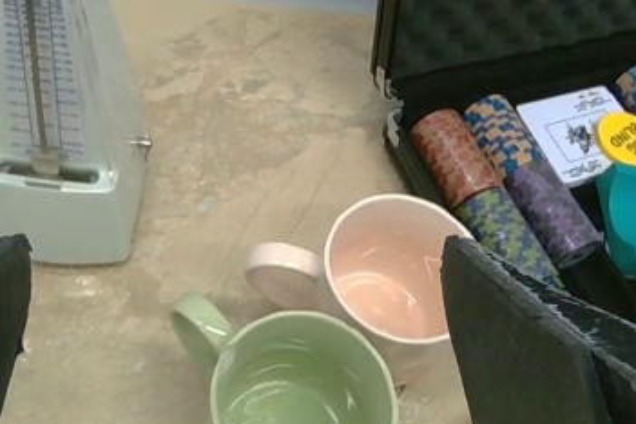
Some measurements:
<question>Sweeping the green cup at (303, 403) away from the white metronome means moving it which way in the image, left or right?
[A] right
[B] left</question>
<answer>A</answer>
<question>Suppose someone pokes the white metronome so it slides left in the picture; does it go toward the centre or away from the centre of the frame?
[A] toward the centre
[B] away from the centre</question>
<answer>B</answer>
<question>Which of the green cup at (303, 403) or the white metronome would a wiper moving downward from the image's top border reach sooner?
[A] the green cup
[B] the white metronome</question>
<answer>B</answer>
